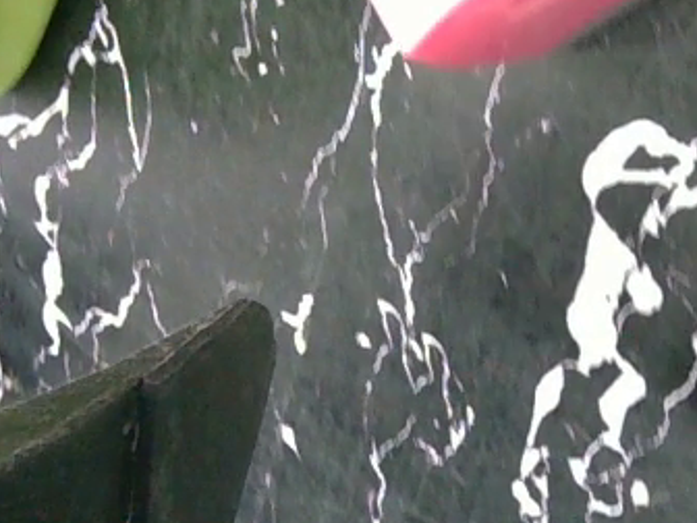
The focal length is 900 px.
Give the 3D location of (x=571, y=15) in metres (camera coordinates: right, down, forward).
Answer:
(0.033, -0.037, 0.130)

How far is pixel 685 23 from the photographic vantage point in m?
0.14

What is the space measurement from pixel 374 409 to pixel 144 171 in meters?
0.09

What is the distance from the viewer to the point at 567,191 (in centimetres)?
16.6

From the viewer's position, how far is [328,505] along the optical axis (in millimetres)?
239

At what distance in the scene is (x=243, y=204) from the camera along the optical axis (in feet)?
0.75

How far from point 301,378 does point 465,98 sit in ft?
0.29

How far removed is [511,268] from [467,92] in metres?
0.04

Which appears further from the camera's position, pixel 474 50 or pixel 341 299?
pixel 341 299

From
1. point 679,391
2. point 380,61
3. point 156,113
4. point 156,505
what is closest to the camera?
point 156,505

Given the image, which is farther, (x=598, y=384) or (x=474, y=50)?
(x=598, y=384)

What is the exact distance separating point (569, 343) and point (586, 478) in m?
0.03

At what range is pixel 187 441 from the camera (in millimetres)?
118

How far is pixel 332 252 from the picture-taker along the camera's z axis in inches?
8.34

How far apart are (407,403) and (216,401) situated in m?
0.09

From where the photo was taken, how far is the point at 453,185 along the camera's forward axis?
0.603ft

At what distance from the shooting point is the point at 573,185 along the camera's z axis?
0.17 meters

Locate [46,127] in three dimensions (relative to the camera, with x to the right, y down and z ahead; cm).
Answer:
(-8.2, -3.8, 27.3)

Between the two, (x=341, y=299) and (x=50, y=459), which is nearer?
(x=50, y=459)

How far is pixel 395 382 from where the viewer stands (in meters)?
0.21

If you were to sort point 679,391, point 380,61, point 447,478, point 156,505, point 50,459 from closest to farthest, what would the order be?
point 50,459 → point 156,505 → point 679,391 → point 380,61 → point 447,478

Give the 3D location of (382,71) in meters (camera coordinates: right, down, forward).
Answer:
(0.008, -0.039, 0.187)

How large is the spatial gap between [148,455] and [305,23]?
0.383 ft
